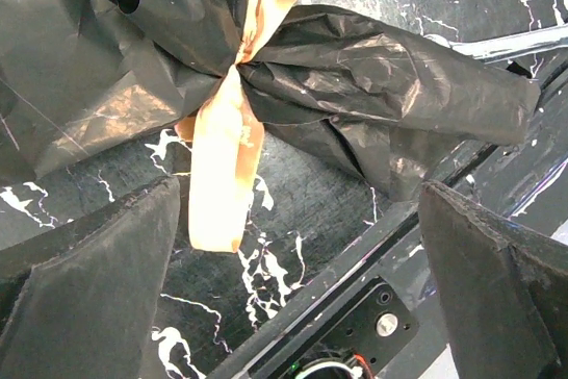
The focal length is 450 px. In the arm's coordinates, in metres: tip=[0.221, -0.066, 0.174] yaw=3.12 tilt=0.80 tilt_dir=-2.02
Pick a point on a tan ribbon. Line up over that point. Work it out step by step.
Tan ribbon: at (225, 131)
Spot straight below the gripper: (221, 134)
Offset right in the image ~ 0.003 m
Offset up in the image ~ 0.001 m
Image right, in the arm's axes = (cos(yaw), sin(yaw)) = (cos(3.12), sin(3.12)) = (-1.000, 0.022)
Image up, in the arm's axes = (-sin(yaw), cos(yaw)) = (-0.022, -1.000)
Move = offset right * image right + offset up * image up = 0.003 * (-1.000, 0.022) + 0.001 * (-0.022, -1.000) = (-0.003, -0.001) m
Target = tip + move = (0.221, -0.066) + (-0.003, -0.001) = (0.218, -0.067) m
Distance to move = sqrt((-0.003)**2 + (-0.001)**2) = 0.003 m
Lined up before moving (within 0.02 m)? 0.003 < 0.02, so yes
